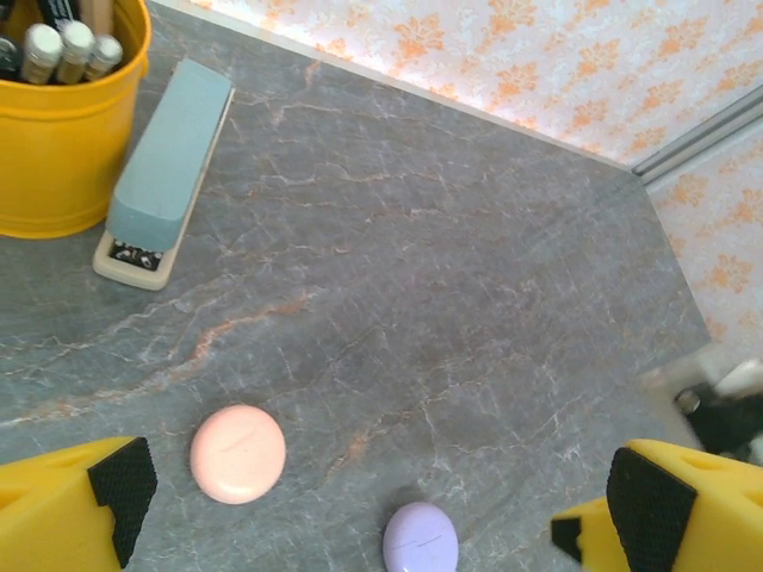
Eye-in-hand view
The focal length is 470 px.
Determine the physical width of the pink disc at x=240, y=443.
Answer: ~2 inches
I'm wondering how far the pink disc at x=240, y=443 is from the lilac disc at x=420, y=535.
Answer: ~5 inches
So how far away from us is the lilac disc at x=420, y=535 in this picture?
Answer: ~11 inches
